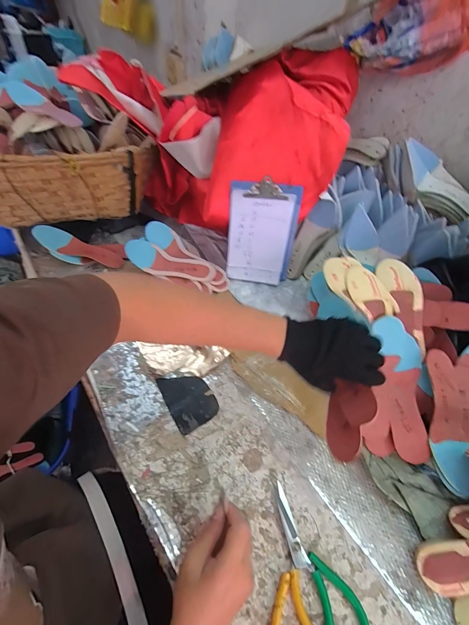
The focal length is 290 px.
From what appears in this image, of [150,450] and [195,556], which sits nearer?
[195,556]

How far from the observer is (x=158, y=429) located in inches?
18.44

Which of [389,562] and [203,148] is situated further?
[203,148]

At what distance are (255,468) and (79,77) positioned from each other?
884 millimetres

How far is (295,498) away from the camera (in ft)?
1.38

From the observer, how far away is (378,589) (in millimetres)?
361

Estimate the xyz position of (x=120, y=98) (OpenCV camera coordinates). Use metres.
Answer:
(-0.281, -0.525, 0.713)

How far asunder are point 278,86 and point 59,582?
2.807 feet

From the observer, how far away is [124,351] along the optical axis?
0.56m

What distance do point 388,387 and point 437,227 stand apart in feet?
1.10

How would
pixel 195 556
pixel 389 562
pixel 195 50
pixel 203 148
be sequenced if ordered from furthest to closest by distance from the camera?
pixel 195 50 → pixel 203 148 → pixel 389 562 → pixel 195 556

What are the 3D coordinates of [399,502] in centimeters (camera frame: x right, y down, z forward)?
(23.6, 27.1, 41.5)

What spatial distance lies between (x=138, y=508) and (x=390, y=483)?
0.37m

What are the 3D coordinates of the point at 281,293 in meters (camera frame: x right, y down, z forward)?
(0.113, -0.045, 0.702)

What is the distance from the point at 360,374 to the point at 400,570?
10.41 inches

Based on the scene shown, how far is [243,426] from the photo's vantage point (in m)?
0.48

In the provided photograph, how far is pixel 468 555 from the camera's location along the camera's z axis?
0.36 m

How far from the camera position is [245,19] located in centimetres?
105.7

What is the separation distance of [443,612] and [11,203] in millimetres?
1038

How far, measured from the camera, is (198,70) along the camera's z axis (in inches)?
43.26

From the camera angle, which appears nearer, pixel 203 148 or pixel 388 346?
pixel 388 346

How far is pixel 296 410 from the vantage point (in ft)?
1.68

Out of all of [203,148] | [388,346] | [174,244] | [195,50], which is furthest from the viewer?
[195,50]
